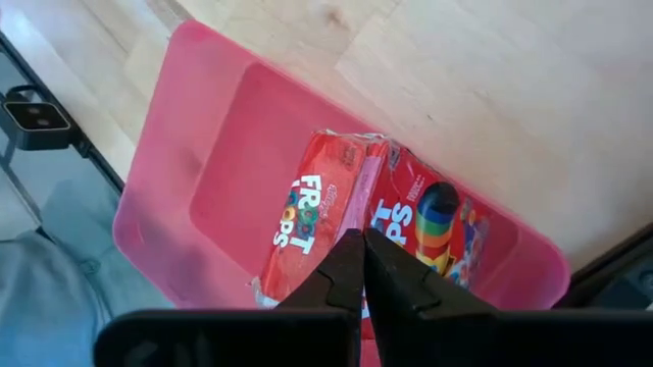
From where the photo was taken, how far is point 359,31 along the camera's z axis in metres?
0.22

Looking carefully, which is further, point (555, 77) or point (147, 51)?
point (147, 51)

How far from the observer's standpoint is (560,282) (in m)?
0.20

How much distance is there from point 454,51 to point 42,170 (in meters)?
0.94

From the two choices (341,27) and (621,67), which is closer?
(621,67)

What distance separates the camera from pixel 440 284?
0.07 m

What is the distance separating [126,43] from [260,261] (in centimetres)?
24.6

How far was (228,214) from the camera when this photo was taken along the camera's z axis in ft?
0.99

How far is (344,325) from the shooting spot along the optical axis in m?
0.03

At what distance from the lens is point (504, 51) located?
19.3 cm

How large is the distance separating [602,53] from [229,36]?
9.87 inches

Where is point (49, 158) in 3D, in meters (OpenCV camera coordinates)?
(-0.650, -0.064, 0.761)

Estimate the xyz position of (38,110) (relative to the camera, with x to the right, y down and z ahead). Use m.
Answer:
(-0.305, -0.080, 0.343)

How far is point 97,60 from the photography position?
335mm

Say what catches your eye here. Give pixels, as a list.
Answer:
- ridge [359, 220]

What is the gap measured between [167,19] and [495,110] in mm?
278

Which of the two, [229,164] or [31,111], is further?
[31,111]

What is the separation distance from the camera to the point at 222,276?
0.28 m
